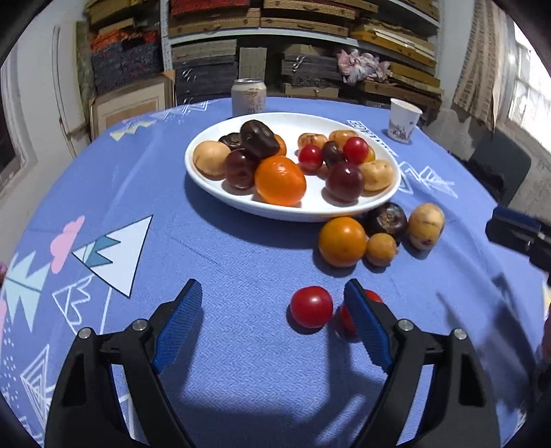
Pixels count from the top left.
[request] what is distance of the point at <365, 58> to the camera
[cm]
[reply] 92.6 cm.
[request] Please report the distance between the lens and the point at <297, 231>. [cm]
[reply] 18.7 cm.
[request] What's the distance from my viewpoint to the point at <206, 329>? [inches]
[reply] 4.9 in.
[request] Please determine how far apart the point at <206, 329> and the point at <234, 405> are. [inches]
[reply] 2.2 in.
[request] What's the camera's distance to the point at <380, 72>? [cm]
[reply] 95.0 cm.
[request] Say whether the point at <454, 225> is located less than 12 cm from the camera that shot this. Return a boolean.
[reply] False
